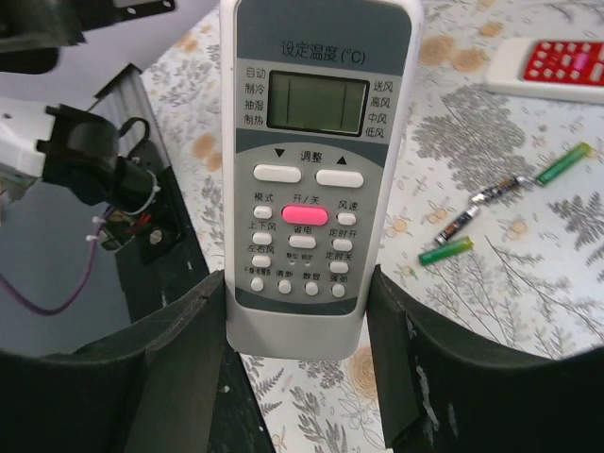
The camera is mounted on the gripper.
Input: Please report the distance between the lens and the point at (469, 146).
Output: roughly 0.332 metres
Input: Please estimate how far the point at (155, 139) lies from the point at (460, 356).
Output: roughly 0.571 metres
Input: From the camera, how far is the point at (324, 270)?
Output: roughly 0.124 metres
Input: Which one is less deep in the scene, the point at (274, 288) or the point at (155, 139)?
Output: the point at (274, 288)
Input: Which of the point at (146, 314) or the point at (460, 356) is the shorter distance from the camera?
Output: the point at (460, 356)
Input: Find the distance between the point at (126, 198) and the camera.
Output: roughly 0.461 metres
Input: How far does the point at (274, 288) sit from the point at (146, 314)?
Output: roughly 0.364 metres
